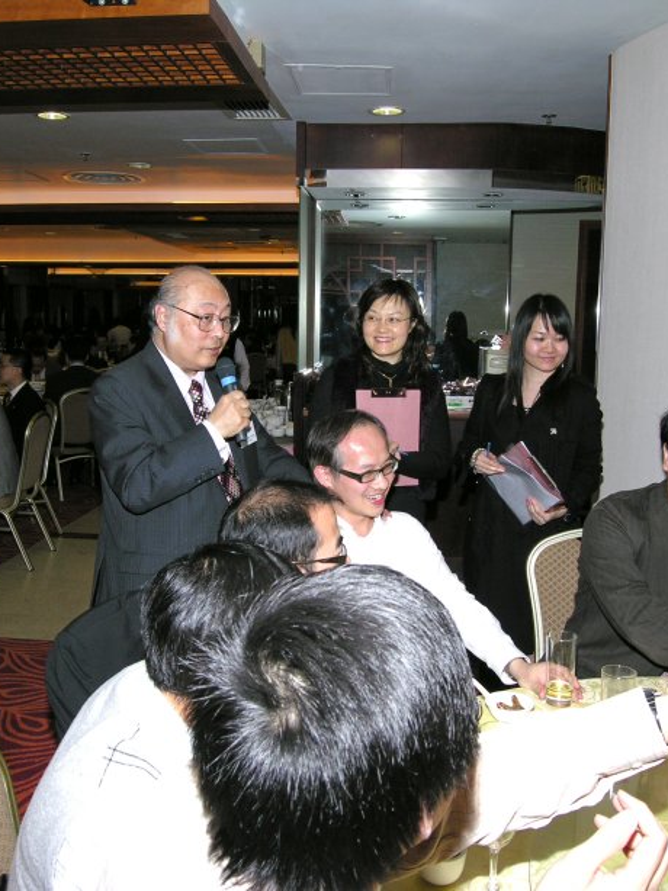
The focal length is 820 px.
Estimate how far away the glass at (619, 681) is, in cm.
163.7
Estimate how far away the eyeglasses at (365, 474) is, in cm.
201.3
